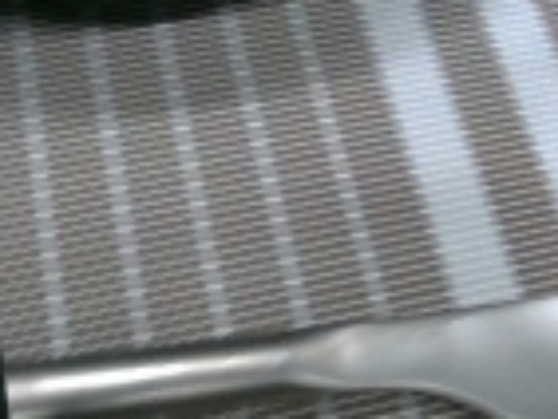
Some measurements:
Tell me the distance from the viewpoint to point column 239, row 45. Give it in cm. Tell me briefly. Maybe 16.7 cm.
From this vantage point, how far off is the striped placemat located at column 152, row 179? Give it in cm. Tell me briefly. Around 15.3 cm.
